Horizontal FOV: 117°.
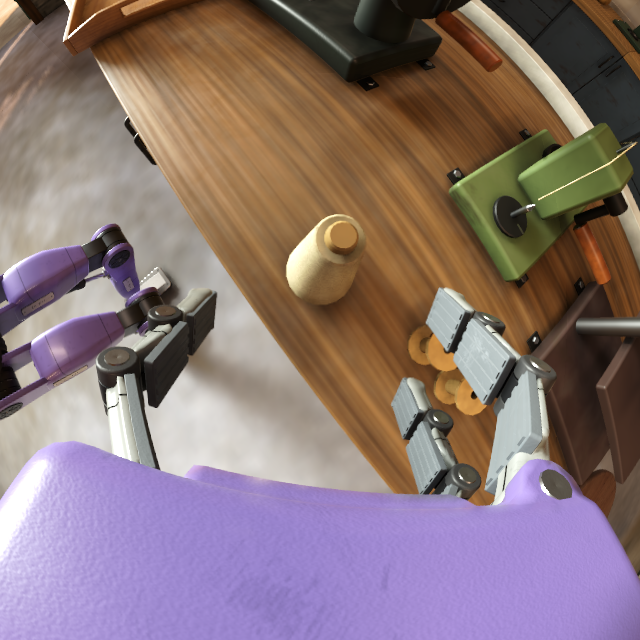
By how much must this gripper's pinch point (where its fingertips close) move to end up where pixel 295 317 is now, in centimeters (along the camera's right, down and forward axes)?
(-2.4, -1.3, 18.0)

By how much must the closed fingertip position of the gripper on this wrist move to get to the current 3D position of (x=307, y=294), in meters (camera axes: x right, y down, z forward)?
(-0.011, -0.034, 0.150)

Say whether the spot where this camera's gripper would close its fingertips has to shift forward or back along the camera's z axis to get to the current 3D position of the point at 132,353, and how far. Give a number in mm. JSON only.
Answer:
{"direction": "back", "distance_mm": 60}

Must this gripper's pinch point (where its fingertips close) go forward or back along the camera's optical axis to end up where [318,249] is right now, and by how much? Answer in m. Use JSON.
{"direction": "forward", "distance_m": 0.052}

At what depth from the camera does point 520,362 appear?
3.39 inches

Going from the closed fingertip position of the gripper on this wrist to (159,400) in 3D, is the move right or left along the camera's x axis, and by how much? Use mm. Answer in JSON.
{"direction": "left", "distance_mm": 53}

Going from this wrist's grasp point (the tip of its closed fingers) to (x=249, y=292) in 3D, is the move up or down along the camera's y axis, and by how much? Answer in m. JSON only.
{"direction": "up", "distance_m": 0.039}

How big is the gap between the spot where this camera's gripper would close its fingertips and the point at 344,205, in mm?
233

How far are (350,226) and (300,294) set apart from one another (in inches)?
5.20

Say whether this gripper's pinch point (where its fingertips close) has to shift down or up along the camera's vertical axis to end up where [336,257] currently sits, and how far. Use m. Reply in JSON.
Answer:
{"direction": "up", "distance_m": 0.050}

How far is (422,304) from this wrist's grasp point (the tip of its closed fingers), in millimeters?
228

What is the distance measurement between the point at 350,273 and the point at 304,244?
4.1 cm

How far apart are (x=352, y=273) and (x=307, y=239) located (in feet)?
0.141

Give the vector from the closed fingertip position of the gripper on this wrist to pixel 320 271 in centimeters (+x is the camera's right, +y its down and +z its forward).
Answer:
(0.1, -4.5, 7.5)

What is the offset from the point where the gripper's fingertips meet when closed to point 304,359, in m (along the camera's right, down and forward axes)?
(-0.015, 0.031, 0.180)

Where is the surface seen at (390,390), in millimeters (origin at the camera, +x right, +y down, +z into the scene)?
(78, 78, 336)

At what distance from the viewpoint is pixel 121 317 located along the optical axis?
0.612 metres

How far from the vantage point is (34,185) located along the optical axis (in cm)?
104.7

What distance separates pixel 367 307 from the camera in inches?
13.16

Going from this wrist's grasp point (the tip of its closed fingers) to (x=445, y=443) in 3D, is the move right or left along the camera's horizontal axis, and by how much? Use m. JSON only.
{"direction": "right", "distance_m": 0.057}
